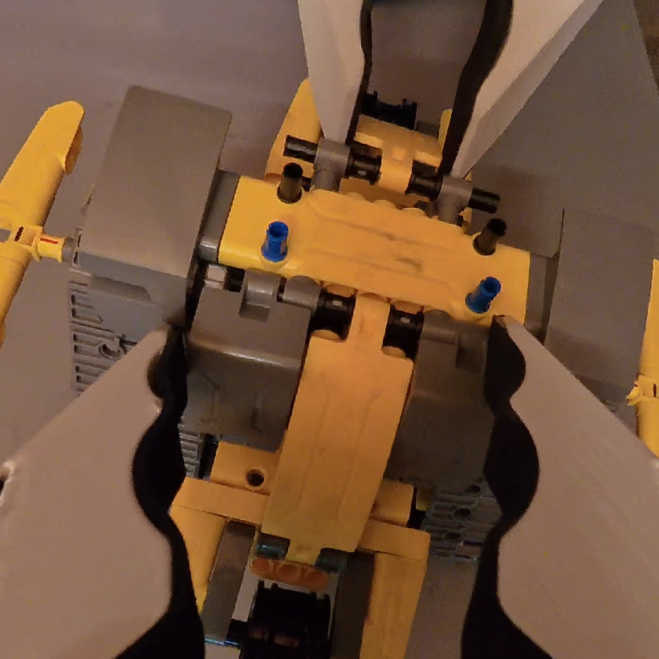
Q1. Checking: how far is point (136, 72) from point (393, 189) (centimetres)? Round it. Number only.
A1. 21

Q2. Checking: how far is point (388, 140) from point (559, 123) (centimetres)? Round it. Number only.
A2. 21

Q3. Checking: how far is point (585, 453) from point (50, 533) (centimetres)? Round it. Number only.
A3. 7

